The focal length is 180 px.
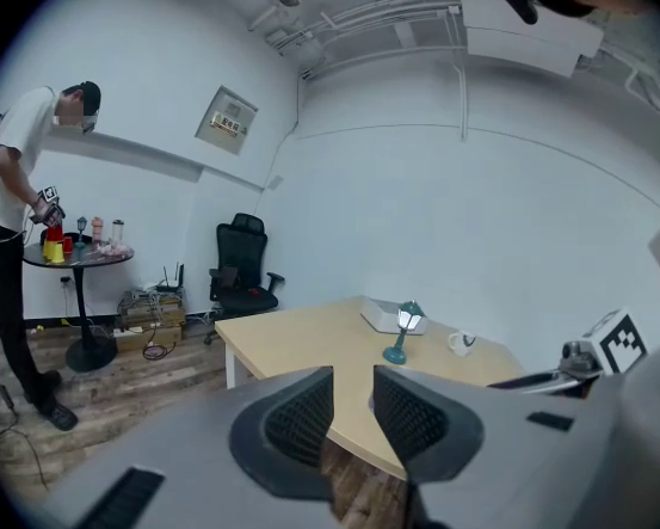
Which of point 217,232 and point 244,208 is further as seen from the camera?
point 244,208

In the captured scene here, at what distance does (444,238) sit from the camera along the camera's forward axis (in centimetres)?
97.5

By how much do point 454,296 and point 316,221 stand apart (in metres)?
1.202

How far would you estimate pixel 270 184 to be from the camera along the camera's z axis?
1.888m

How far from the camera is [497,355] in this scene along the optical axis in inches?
22.98

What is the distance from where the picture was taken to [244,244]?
1717 millimetres

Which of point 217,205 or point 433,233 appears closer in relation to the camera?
point 433,233

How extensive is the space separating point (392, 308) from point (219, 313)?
177.5 cm

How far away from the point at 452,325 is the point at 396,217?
79.1 centimetres

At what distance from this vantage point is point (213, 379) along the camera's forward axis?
3.271ft

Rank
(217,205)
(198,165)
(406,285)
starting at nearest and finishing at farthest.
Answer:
(406,285) < (198,165) < (217,205)

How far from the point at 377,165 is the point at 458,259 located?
0.906 m

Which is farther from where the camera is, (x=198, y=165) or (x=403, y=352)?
(x=198, y=165)

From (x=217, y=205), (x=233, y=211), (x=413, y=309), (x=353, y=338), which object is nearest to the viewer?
(x=413, y=309)

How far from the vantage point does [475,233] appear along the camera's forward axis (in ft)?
2.855

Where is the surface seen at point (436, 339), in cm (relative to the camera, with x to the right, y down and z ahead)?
(47.5, 34.0, 68.7)

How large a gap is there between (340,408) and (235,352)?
0.286 meters

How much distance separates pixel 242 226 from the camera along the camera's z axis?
165.9 cm

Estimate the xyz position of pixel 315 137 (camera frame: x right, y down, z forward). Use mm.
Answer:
(-169, -1302, 1658)

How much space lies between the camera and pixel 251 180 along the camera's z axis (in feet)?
5.744

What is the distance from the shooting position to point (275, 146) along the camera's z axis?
1.808 m

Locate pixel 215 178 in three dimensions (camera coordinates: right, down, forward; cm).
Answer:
(-109.0, -81.3, 149.7)

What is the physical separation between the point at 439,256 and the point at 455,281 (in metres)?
0.181
